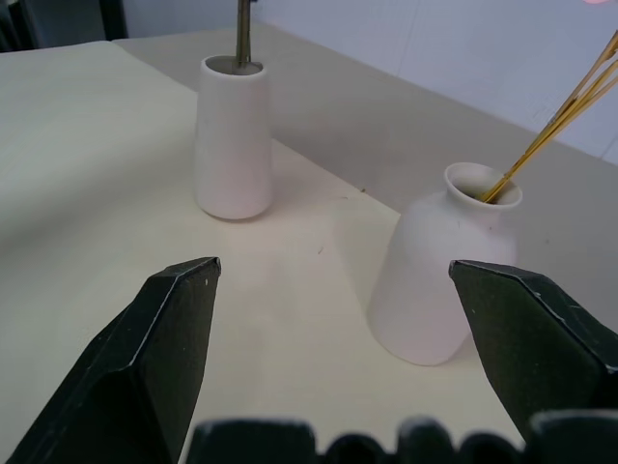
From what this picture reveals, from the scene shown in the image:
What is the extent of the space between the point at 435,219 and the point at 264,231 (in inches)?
7.22

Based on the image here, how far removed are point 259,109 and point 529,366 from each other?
28.8 cm

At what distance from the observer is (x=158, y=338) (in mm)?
65

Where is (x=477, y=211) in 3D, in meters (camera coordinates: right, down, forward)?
(0.100, -0.011, 0.221)

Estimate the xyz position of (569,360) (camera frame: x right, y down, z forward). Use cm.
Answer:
(4.4, 2.2, 6.3)

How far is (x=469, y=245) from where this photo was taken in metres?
0.225

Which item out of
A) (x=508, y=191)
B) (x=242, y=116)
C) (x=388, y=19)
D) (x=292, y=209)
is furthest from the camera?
(x=388, y=19)

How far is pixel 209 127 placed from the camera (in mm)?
320

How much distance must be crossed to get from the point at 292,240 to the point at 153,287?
299 millimetres

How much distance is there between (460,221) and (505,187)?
1.54 inches

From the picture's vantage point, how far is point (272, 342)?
11.19 inches

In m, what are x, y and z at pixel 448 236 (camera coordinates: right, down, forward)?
(0.087, 0.004, 0.230)

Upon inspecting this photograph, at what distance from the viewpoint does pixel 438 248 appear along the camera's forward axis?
233 mm

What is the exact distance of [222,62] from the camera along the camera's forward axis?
324 mm

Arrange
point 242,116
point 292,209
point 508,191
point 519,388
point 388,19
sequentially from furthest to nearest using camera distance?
point 388,19, point 292,209, point 242,116, point 508,191, point 519,388

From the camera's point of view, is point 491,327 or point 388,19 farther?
point 388,19

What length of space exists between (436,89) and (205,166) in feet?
1.787

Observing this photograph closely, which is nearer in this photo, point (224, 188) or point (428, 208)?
point (428, 208)

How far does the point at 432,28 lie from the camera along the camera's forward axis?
0.678 m

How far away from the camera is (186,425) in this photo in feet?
0.241

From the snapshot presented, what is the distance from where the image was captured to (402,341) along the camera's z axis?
281 millimetres

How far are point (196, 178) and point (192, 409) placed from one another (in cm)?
31.3

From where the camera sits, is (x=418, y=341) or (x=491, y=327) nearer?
(x=491, y=327)
